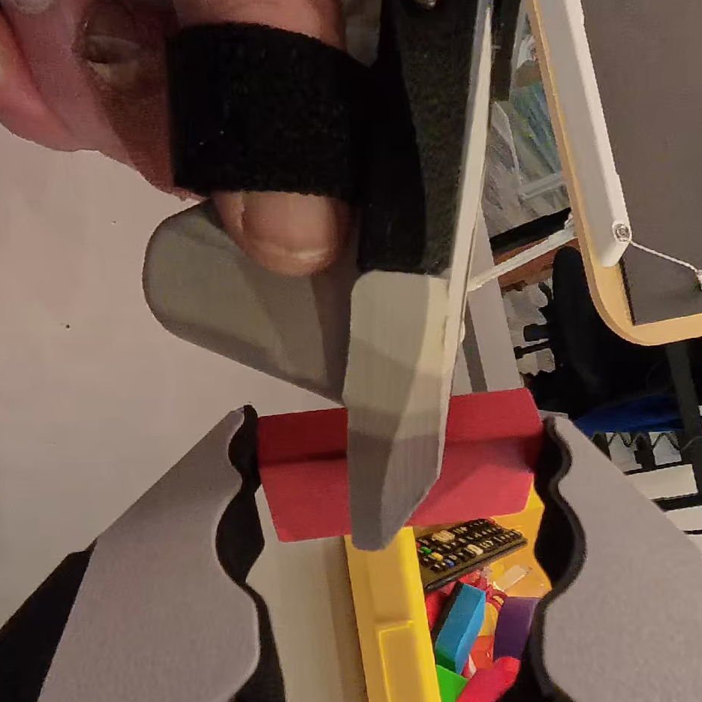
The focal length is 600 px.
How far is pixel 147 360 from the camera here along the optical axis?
0.276 meters

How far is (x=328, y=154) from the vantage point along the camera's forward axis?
100 mm

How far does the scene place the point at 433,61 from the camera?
9.2cm

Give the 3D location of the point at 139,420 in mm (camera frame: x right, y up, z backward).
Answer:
(-87, -34, -259)

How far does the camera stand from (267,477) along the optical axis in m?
0.123

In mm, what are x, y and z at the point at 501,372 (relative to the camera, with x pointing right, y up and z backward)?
(179, -35, -704)

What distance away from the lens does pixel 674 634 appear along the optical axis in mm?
69

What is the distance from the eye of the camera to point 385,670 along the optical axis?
0.960 feet

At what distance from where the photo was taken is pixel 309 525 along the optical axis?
0.140 m

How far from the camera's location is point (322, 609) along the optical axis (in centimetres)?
31.2

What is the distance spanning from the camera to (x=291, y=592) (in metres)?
0.298
